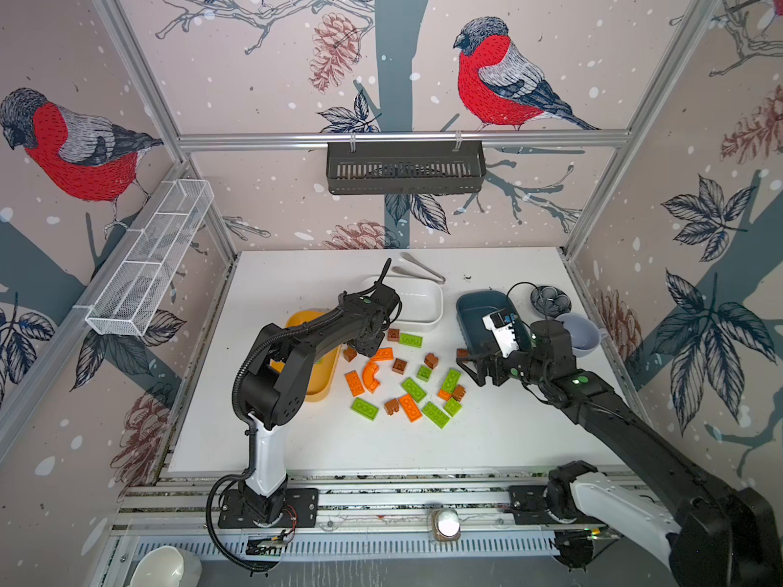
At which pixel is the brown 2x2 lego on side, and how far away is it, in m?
(430, 360), 0.951 m
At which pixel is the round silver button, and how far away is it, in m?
(446, 522), 0.635 m
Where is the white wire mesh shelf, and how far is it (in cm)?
(149, 256), 80.6 cm
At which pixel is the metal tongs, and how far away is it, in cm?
(415, 267), 121.4 cm
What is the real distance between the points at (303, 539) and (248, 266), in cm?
83.0
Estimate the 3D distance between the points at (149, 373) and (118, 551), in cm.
35.1
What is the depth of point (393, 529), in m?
0.72
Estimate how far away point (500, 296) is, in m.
1.05
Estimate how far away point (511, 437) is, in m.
0.85
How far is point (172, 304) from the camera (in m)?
0.97
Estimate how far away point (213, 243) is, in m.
1.22
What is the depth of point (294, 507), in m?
0.74
